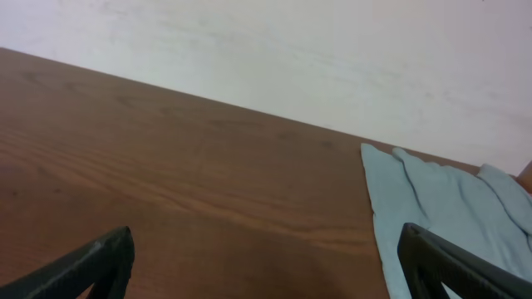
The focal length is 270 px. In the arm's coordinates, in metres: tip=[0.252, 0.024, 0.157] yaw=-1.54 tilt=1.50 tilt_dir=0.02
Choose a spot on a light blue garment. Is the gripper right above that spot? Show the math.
Light blue garment: at (440, 216)
Spot straight below the gripper: below the image
Offset right in the image: about 0.307 m
Offset up in the image: about 0.247 m
Image right, in the arm's axes = (cos(yaw), sin(yaw)) = (cos(-1.54), sin(-1.54)) = (0.031, -1.000)
Image up, in the arm's axes = (-sin(yaw), cos(yaw)) = (1.000, 0.031)
Move = offset right * image right + offset up * image up = 0.307 * (0.031, -1.000) + 0.247 * (1.000, 0.031) = (0.257, -0.299) m
Goal = tip + move = (0.252, 0.024) + (0.257, -0.299) = (0.509, -0.275) m
Length of the move = sqrt(0.257^2 + (-0.299)^2) = 0.394 m
Lined up (within 0.02 m)? 0.394 >= 0.02, so no
